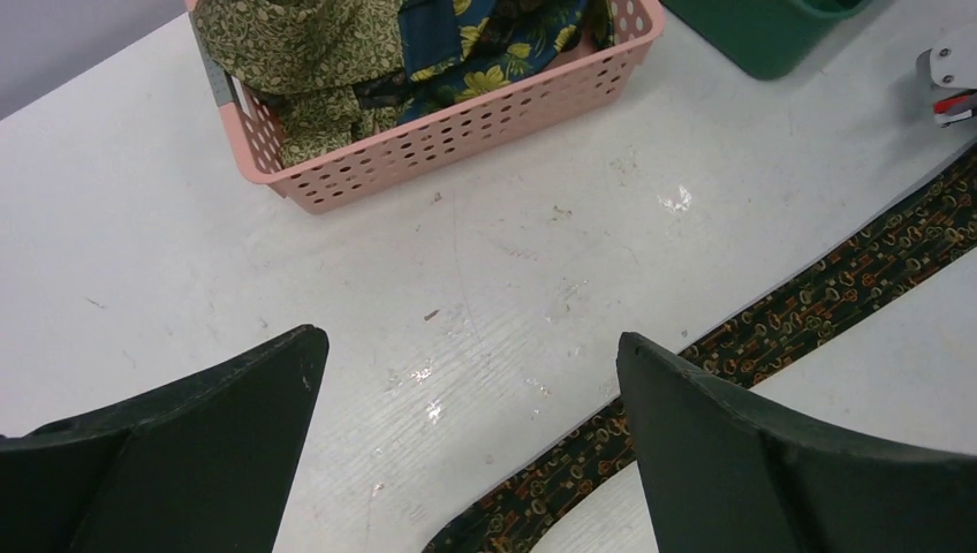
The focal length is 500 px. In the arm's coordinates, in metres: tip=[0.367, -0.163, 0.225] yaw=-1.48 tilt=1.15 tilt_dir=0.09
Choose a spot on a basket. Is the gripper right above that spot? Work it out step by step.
Basket: pixel (578, 85)
Where the gripper would land: (482, 384)
Offset right in the picture ≈ 0.069 m
Offset up in the picture ≈ 0.205 m
Picture right, in the arm's axes = (cos(yaw), sin(yaw)) = (cos(-1.48), sin(-1.48)) = (0.091, -0.996)
Picture up, in the arm's axes = (-sin(yaw), cos(yaw)) = (0.996, 0.091)
Move = offset right × picture right + offset up × picture up = 0.069 × (0.091, -0.996) + 0.205 × (0.996, 0.091) = (0.210, -0.050) m
Target = tip + move = (0.367, -0.163) + (0.210, -0.050) = (0.577, -0.213) m
Length of the move = √(0.210² + (-0.050)²) = 0.216 m
Lined up (within 0.02 m)? 0.216 ≥ 0.02, so no
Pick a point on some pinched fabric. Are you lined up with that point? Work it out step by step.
Pinched fabric: pixel (357, 63)
Where the gripper would land: (482, 384)
Offset right in the picture ≈ -0.093 m
Offset up in the picture ≈ 0.228 m
Picture right, in the arm's axes = (cos(yaw), sin(yaw)) = (cos(-1.48), sin(-1.48)) = (0.091, -0.996)
Picture up, in the arm's axes = (-sin(yaw), cos(yaw)) = (0.996, 0.091)
Move = offset right × picture right + offset up × picture up = -0.093 × (0.091, -0.996) + 0.228 × (0.996, 0.091) = (0.219, 0.113) m
Target = tip + move = (0.367, -0.163) + (0.219, 0.113) = (0.586, -0.050) m
Length of the move = √(0.219² + 0.113²) = 0.246 m
Lined up (within 0.02 m)? 0.246 ≥ 0.02, so no
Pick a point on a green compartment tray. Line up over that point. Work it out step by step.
Green compartment tray: pixel (764, 31)
Where the gripper would land: (482, 384)
Offset right in the picture ≈ 0.209 m
Offset up in the picture ≈ 0.253 m
Picture right, in the arm's axes = (cos(yaw), sin(yaw)) = (cos(-1.48), sin(-1.48)) = (0.091, -0.996)
Picture up, in the arm's axes = (-sin(yaw), cos(yaw)) = (0.996, 0.091)
Move = offset right × picture right + offset up × picture up = 0.209 × (0.091, -0.996) + 0.253 × (0.996, 0.091) = (0.271, -0.185) m
Target = tip + move = (0.367, -0.163) + (0.271, -0.185) = (0.638, -0.348) m
Length of the move = √(0.271² + (-0.185)²) = 0.328 m
Lined up before moving (within 0.02 m)? 0.328 ≥ 0.02, so no
